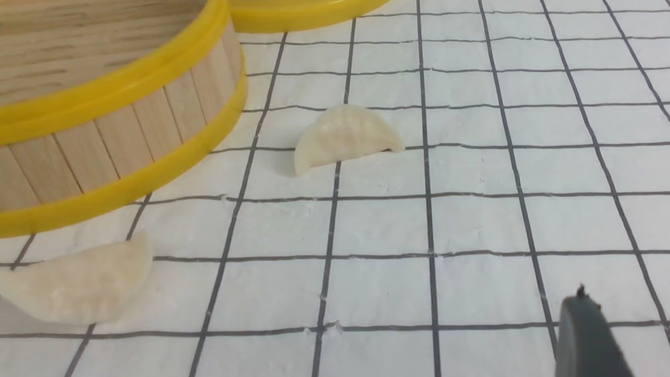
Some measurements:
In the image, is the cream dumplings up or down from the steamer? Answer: down
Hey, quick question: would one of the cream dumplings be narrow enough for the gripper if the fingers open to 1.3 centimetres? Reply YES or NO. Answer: NO
